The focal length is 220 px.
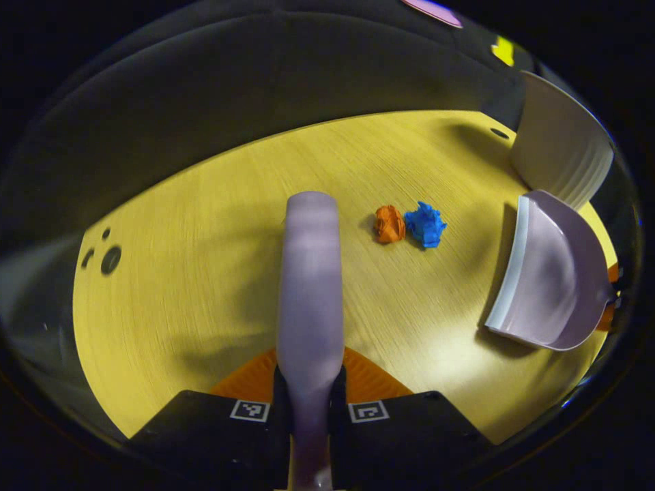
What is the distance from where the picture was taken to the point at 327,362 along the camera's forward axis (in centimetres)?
9.3

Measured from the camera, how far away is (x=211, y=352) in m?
0.147

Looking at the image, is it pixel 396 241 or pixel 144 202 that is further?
pixel 144 202

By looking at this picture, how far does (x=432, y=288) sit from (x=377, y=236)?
0.075 metres

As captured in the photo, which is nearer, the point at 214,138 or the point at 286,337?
the point at 286,337

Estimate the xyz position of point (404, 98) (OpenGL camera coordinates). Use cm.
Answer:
(16.1, 32.8, -31.9)

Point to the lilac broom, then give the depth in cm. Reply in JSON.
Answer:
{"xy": [310, 273], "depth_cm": 11.4}

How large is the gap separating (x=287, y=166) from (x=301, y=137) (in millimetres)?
87

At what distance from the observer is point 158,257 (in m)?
0.199

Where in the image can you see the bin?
(560, 153)

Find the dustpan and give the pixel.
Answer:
[546,273]

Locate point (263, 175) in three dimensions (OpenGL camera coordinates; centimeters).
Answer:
(-8.1, 10.3, -25.8)

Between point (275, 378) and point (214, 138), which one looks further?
point (214, 138)

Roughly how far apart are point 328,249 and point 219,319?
12.4cm

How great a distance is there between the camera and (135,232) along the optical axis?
223 millimetres

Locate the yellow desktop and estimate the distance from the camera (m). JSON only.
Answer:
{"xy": [198, 273], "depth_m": 0.188}

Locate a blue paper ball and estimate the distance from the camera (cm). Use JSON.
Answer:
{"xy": [424, 224], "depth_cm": 18.6}

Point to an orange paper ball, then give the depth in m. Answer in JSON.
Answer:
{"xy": [389, 224], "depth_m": 0.196}

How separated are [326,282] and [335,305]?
14 millimetres

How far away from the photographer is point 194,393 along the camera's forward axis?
5.6 cm

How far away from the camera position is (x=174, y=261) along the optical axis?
0.196m

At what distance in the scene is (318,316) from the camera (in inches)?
4.08

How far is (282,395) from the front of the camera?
0.074 metres
